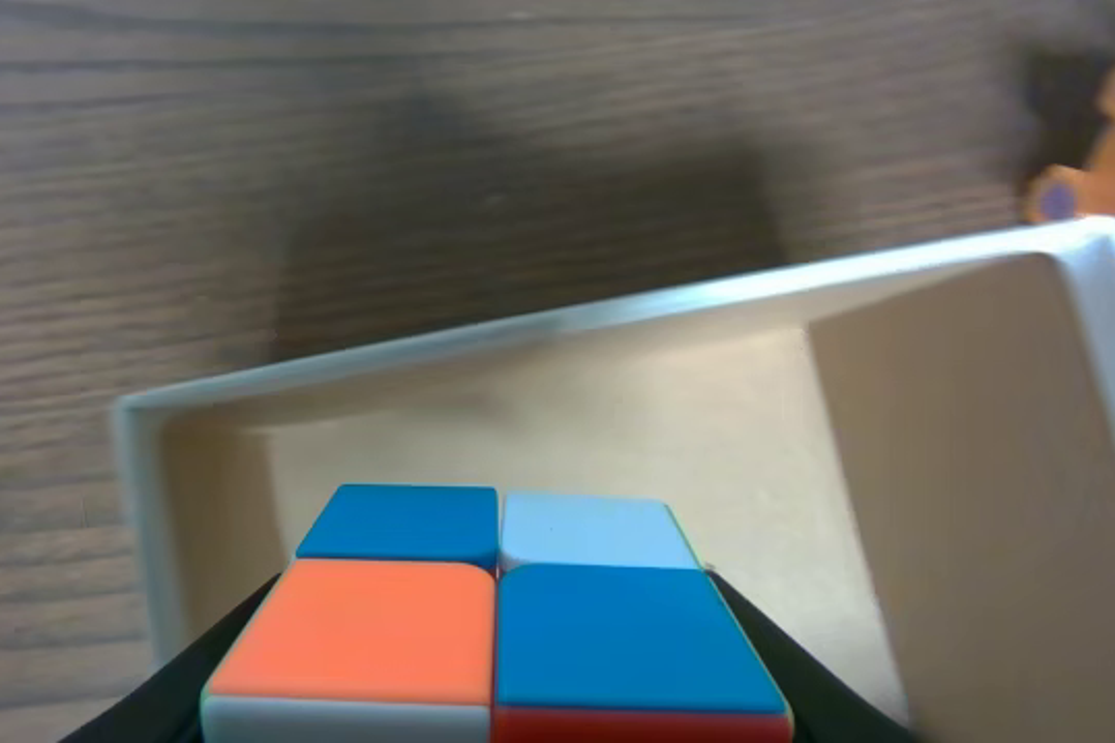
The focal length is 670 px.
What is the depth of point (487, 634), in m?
0.07
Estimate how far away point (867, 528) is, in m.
0.20
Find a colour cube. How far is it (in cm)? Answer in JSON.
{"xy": [406, 650], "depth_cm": 6.5}
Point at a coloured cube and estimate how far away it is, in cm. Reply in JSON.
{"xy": [563, 528], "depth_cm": 8.7}
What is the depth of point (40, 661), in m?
0.19
